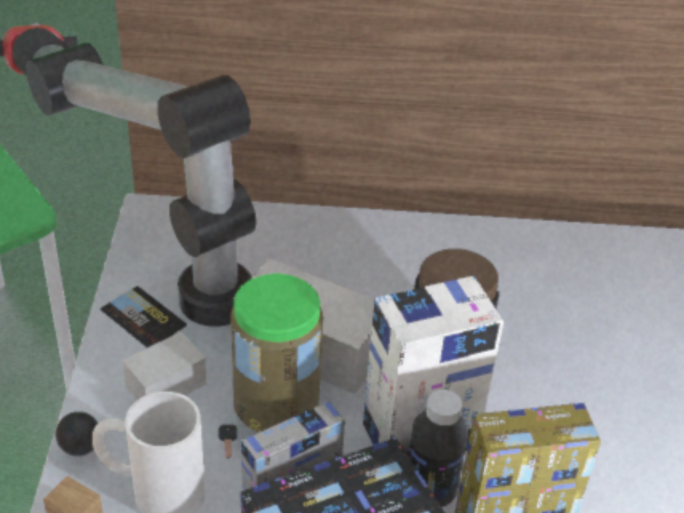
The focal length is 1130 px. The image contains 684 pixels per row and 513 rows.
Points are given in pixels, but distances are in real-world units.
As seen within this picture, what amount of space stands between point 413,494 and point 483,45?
570mm

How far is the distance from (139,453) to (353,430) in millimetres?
240

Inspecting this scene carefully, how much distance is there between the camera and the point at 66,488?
1000 mm

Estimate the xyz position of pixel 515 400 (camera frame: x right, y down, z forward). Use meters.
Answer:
(0.176, 0.146, 1.154)

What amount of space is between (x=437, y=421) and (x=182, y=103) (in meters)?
0.37

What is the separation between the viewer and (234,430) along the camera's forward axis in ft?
3.61

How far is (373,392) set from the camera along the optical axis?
1.06 metres

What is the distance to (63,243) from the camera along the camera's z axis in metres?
2.66

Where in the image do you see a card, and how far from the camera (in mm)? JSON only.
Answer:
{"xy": [143, 317], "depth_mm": 1216}

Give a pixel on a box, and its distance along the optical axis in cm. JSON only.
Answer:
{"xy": [429, 355], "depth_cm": 98.4}

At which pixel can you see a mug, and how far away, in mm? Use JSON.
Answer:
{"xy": [160, 469], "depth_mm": 966}

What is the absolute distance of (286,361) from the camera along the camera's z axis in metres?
1.03

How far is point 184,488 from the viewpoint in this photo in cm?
99.4

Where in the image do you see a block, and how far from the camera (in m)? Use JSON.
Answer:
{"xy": [165, 368], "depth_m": 1.110}

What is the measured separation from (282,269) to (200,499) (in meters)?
0.27

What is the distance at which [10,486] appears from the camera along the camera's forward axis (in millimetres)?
2134

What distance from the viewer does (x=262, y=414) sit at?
3.537 feet

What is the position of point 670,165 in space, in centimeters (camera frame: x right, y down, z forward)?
(40.5, -11.2, 142.0)
